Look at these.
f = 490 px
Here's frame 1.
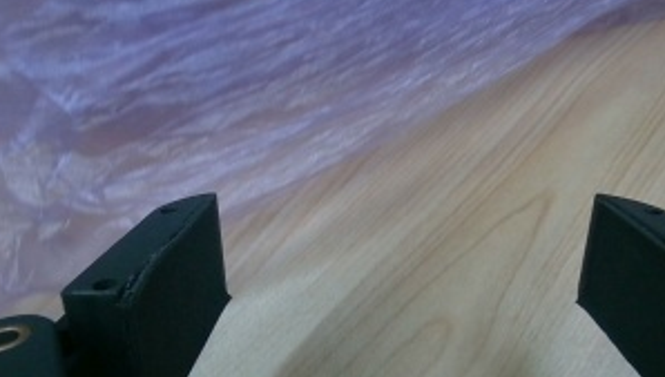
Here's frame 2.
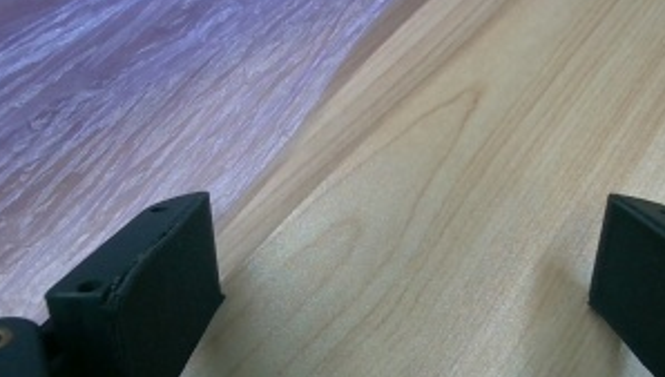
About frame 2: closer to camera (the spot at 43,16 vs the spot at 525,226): the spot at 525,226
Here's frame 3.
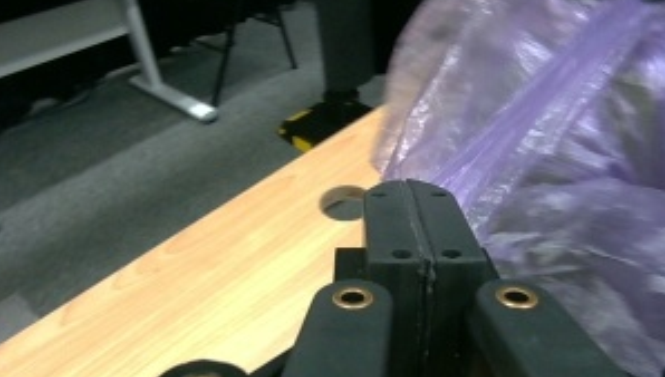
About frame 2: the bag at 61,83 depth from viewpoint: 13.4cm
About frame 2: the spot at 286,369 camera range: 9.4cm
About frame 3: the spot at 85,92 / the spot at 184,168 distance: 71.2cm
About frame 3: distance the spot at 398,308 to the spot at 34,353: 34.4cm
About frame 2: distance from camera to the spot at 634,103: 12.1cm
